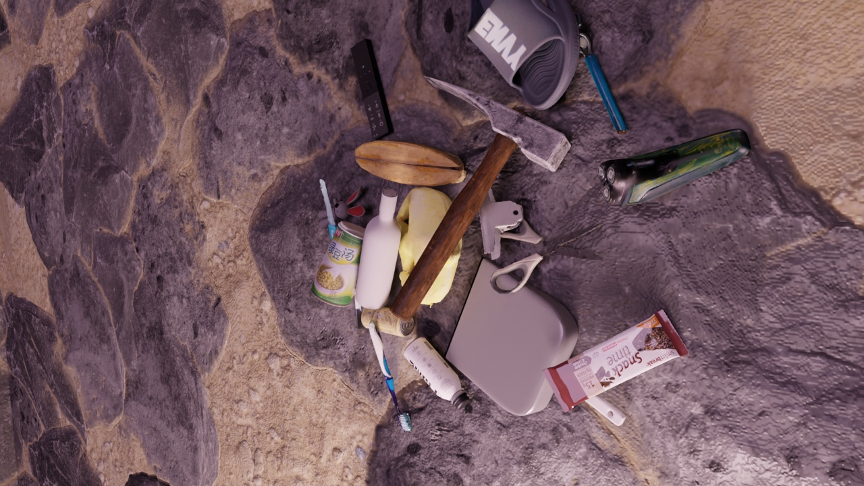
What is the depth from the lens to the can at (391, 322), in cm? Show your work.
Edges: (361, 314), (414, 327)
Actual size across the line of sight ≈ 8.4 cm
Apparent size = √((414 - 361)² + (327 - 314)²) = 55 px
Focal length ≈ 620 px
Distance = focal length · actual size / apparent size = 620 · 8.4 / 55 = 94.7 cm
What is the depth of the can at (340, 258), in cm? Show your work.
Edges: (355, 224), (328, 304)
Actual size across the line of sight ≈ 13.0 cm
Apparent size = √((355 - 328)² + (304 - 224)²) = 84 px
Distance = focal length · actual size / apparent size = 620 · 13.0 / 84 = 96.0 cm
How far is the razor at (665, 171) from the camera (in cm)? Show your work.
Edges: (602, 185), (750, 148)
Actual size across the line of sight ≈ 16.0 cm
Apparent size = √((750 - 602)² + (185 - 148)²) = 153 px
Distance = focal length · actual size / apparent size = 620 · 16.0 / 153 = 64.8 cm
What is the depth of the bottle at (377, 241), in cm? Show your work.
Edges: (390, 188), (370, 309)
Actual size across the line of sight ≈ 17.6 cm
Apparent size = √((390 - 370)² + (309 - 188)²) = 123 px
Distance = focal length · actual size / apparent size = 620 · 17.6 / 123 = 88.7 cm
